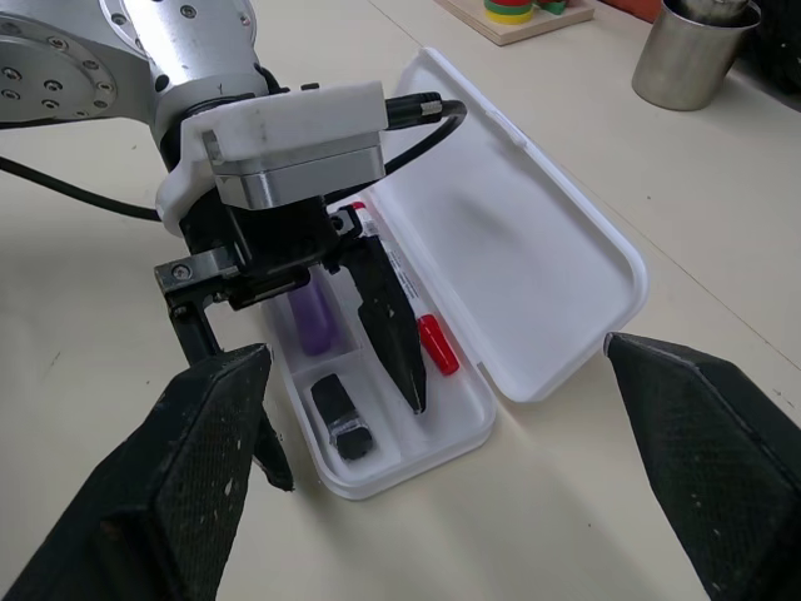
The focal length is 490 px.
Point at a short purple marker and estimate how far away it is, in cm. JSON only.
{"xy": [312, 317], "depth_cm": 25.2}
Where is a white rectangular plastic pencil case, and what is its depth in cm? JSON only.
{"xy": [551, 271], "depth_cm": 22.4}
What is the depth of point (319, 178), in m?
0.133
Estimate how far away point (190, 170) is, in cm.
15.9
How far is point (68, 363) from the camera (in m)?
0.256
